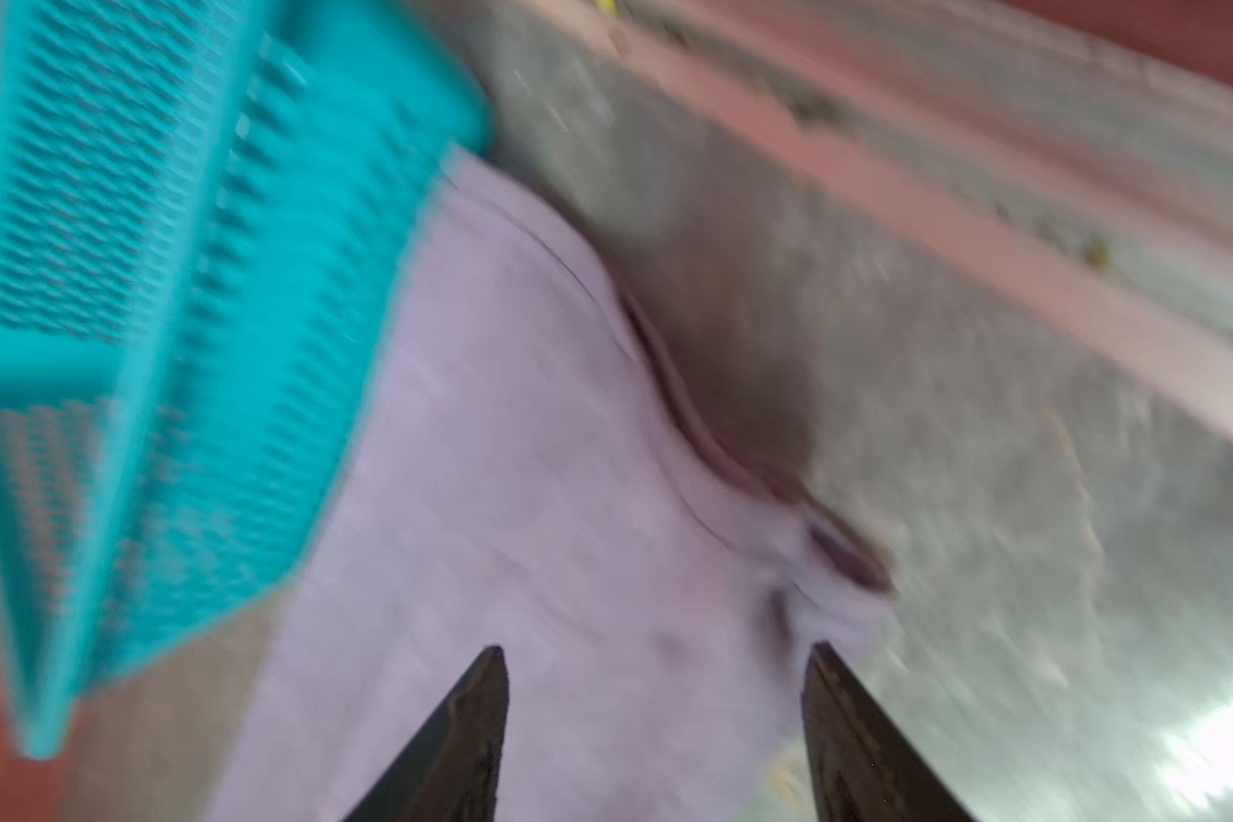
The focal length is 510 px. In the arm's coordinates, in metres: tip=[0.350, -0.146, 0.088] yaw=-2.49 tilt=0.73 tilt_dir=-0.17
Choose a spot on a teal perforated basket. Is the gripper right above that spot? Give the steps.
Teal perforated basket: at (221, 114)
Going straight down, the gripper lands at: (777, 577)
Error right in the image ≈ -0.106 m
Error up in the image ≈ 0.116 m
Image right, in the arm's axes = (cos(yaw), sin(yaw)) = (cos(-2.49), sin(-2.49)) = (-0.795, -0.606)
Image up, in the arm's axes = (-sin(yaw), cos(yaw)) = (0.606, -0.795)
Move = error right × image right + error up × image up = -0.106 × (-0.795, -0.606) + 0.116 × (0.606, -0.795) = (0.155, -0.028) m
Goal = tip + move = (0.350, -0.146) + (0.155, -0.028) = (0.505, -0.174) m
Length of the move = √(0.155² + (-0.028)²) = 0.158 m
Lined up (within 0.02 m)? 0.158 ≥ 0.02, so no
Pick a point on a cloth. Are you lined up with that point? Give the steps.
Cloth: at (548, 520)
Going straight down, the gripper lands at: (777, 577)
Error right in the image ≈ -0.092 m
Error up in the image ≈ 0.008 m
Image right, in the arm's axes = (cos(yaw), sin(yaw)) = (cos(-2.49), sin(-2.49)) = (-0.795, -0.606)
Image up, in the arm's axes = (-sin(yaw), cos(yaw)) = (0.606, -0.795)
Move = error right × image right + error up × image up = -0.092 × (-0.795, -0.606) + 0.008 × (0.606, -0.795) = (0.078, 0.049) m
Goal = tip + move = (0.350, -0.146) + (0.078, 0.049) = (0.428, -0.097) m
Length of the move = √(0.078² + 0.049²) = 0.092 m
Lined up (within 0.02 m)? 0.092 ≥ 0.02, so no
